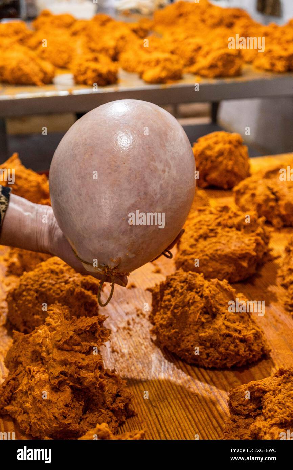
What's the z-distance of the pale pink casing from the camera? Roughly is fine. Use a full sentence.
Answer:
The scene depth at the pale pink casing is 92 centimetres.
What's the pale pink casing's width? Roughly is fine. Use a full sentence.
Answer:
The pale pink casing is roughly 18 centimetres across.
